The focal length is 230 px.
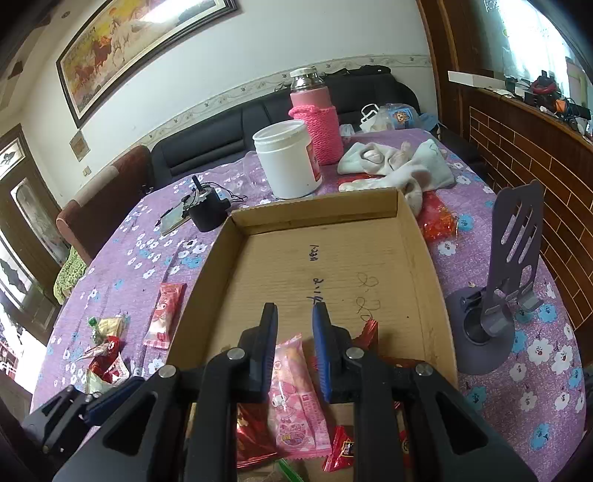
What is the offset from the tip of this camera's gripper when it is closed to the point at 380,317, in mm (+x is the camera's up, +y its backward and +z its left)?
(-19, -41, -68)

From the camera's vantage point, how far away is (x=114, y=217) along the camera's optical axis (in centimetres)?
118.0

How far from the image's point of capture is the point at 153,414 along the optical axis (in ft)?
0.14

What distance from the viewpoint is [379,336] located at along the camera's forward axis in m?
0.16

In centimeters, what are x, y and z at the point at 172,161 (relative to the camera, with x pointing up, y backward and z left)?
(63.2, -137.3, 87.7)

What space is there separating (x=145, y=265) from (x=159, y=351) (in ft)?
0.64

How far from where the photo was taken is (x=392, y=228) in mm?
232

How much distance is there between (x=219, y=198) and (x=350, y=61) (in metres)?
1.42

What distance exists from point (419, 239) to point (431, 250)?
48 millimetres

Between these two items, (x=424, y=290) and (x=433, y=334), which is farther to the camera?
(x=424, y=290)

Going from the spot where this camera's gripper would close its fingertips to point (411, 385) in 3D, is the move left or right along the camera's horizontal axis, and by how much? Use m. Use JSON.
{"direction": "right", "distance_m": 0.038}

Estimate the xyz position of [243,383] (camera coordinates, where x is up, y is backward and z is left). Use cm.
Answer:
(-4.6, -6.7, 1.7)

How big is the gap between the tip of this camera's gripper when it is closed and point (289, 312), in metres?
0.07

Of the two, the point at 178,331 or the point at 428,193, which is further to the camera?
the point at 428,193

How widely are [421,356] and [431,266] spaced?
68mm

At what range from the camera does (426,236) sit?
209 millimetres

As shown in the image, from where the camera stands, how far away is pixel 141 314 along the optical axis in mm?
257

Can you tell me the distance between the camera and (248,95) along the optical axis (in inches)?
50.44

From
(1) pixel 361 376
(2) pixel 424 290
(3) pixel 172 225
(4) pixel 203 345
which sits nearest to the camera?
(1) pixel 361 376

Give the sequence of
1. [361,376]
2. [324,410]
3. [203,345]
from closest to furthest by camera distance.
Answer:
[361,376], [324,410], [203,345]

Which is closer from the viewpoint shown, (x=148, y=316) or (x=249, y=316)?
(x=249, y=316)

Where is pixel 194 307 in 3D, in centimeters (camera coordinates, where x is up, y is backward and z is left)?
(-5.5, -19.9, 9.7)

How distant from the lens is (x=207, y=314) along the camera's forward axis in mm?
212

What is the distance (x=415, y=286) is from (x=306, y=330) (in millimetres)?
102

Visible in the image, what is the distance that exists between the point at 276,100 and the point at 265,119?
0.14 m

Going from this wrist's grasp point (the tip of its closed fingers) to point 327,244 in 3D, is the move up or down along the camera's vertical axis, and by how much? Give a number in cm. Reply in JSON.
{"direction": "up", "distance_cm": 4.1}

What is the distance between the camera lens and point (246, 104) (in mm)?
1220
